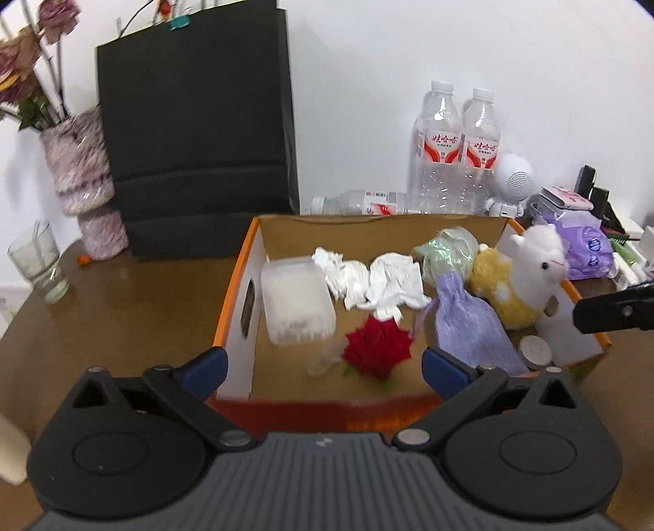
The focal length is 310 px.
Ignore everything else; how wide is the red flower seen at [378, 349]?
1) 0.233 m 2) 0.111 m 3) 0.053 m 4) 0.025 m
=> 3
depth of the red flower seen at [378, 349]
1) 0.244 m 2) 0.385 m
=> 1
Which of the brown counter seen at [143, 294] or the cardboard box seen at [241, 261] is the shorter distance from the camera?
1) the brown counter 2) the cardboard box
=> 2
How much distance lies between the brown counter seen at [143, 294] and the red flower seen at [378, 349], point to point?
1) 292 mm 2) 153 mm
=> 1
